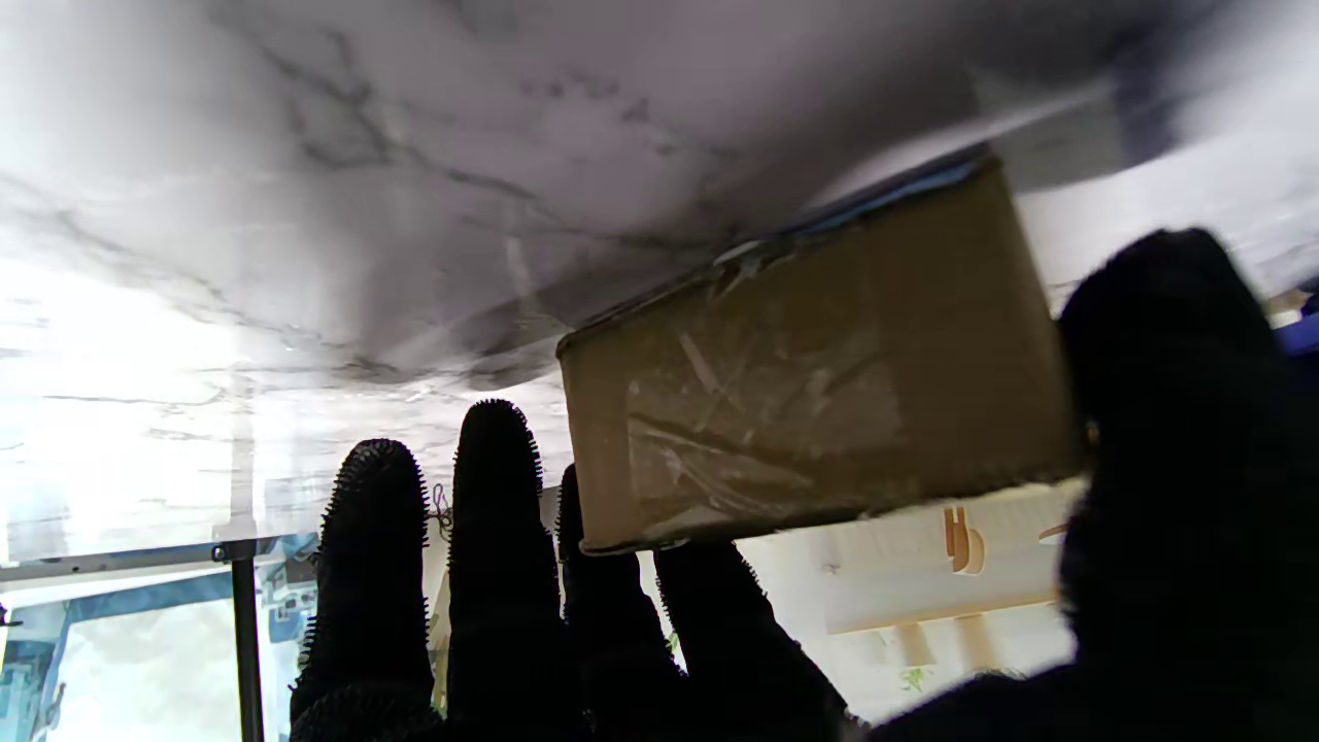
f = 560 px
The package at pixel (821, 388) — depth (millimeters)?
74 mm
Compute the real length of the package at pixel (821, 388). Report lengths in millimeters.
70 mm
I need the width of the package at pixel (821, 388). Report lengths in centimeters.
4.0 cm
